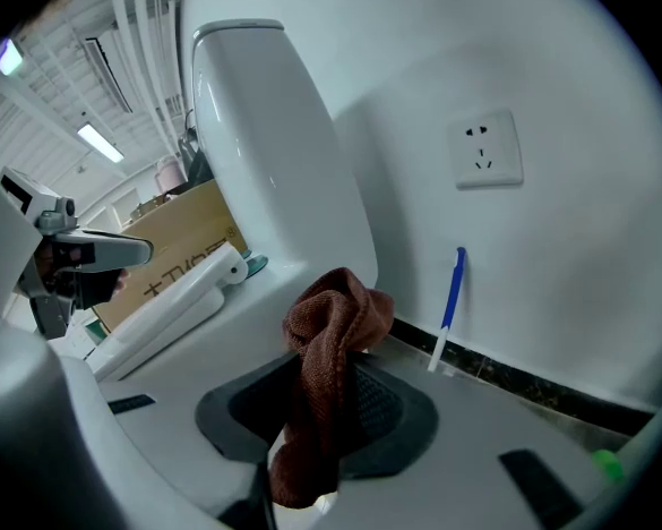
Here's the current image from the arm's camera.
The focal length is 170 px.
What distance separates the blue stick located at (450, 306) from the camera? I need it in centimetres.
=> 22.9
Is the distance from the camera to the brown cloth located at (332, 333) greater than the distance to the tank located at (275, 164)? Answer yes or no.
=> No
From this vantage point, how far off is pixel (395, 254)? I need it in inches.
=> 13.2
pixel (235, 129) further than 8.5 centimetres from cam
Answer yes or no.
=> Yes
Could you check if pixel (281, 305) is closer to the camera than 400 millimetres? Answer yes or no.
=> Yes
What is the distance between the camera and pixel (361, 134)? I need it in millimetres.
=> 247
